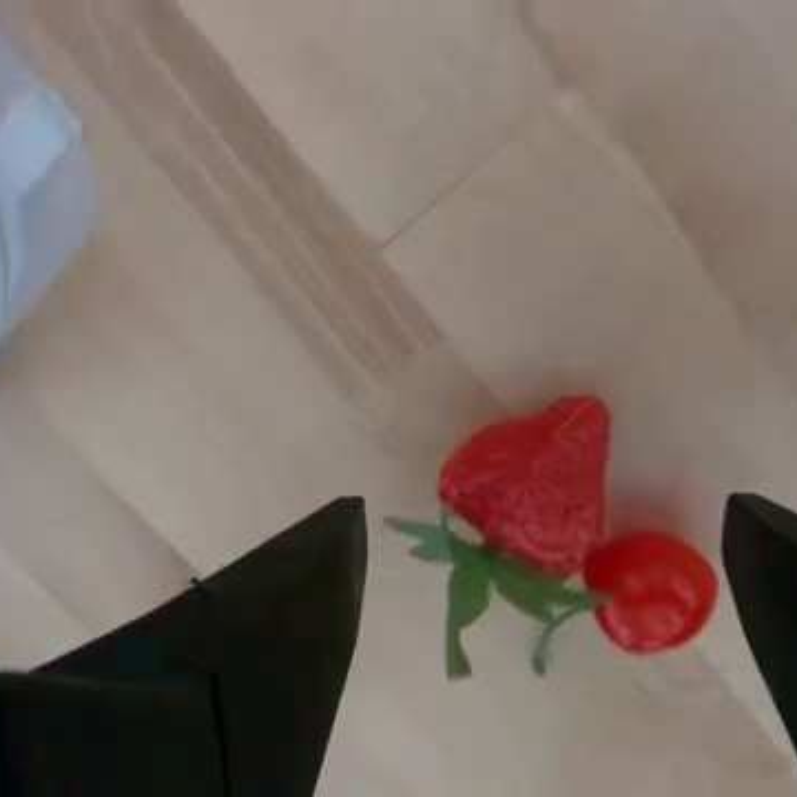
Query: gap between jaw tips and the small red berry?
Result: 4.4cm from the fingertips.
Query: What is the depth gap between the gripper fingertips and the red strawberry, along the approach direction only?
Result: Still 2.1cm.
